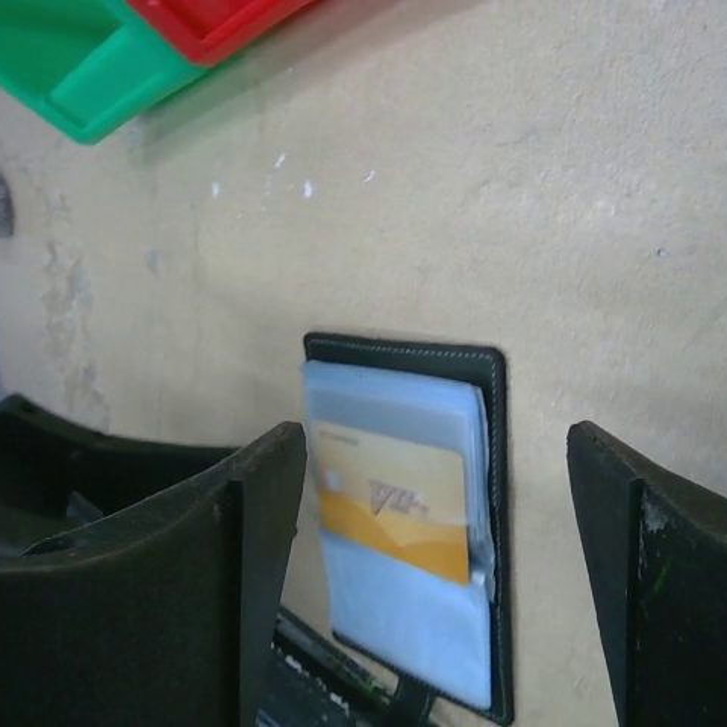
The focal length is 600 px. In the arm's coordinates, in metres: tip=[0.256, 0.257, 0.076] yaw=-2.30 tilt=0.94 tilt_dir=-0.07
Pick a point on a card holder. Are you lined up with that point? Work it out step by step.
Card holder: at (479, 367)
Where the gripper would land if lowered vertically: (558, 390)
Gap right in the picture ~ -0.029 m
Gap up in the picture ~ 0.005 m
Picture right, in the arm's axes = (cos(yaw), sin(yaw)) = (cos(-2.30), sin(-2.30)) = (-0.666, -0.746)
Picture up, in the arm's axes = (-sin(yaw), cos(yaw)) = (0.746, -0.666)
Move = gap right * picture right + gap up * picture up = -0.029 * (-0.666, -0.746) + 0.005 * (0.746, -0.666) = (0.023, 0.018) m
Goal = tip + move = (0.256, 0.257) + (0.023, 0.018) = (0.279, 0.275) m
Distance to move = sqrt(0.023**2 + 0.018**2) = 0.029 m
Lined up (within 0.02 m)? 0.029 >= 0.02, so no
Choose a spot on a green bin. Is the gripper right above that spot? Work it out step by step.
Green bin: at (102, 87)
Where the gripper would land if lowered vertically: (558, 390)
Gap right in the picture ~ -0.204 m
Gap up in the picture ~ 0.117 m
Picture right, in the arm's axes = (cos(yaw), sin(yaw)) = (cos(-2.30), sin(-2.30)) = (-0.666, -0.746)
Picture up, in the arm's axes = (-sin(yaw), cos(yaw)) = (0.746, -0.666)
Move = gap right * picture right + gap up * picture up = -0.204 * (-0.666, -0.746) + 0.117 * (0.746, -0.666) = (0.223, 0.074) m
Goal = tip + move = (0.256, 0.257) + (0.223, 0.074) = (0.479, 0.331) m
Distance to move = sqrt(0.223**2 + 0.074**2) = 0.235 m
Lined up (within 0.02 m)? 0.235 >= 0.02, so no
